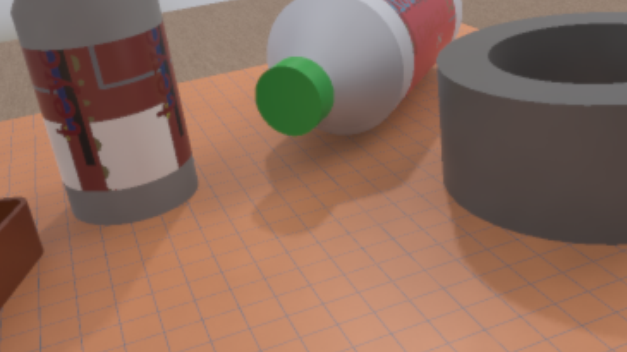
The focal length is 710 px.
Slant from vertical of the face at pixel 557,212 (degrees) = 0°
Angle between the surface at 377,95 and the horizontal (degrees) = 73°
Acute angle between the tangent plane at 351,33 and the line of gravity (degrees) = 38°
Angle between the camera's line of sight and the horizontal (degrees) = 25°
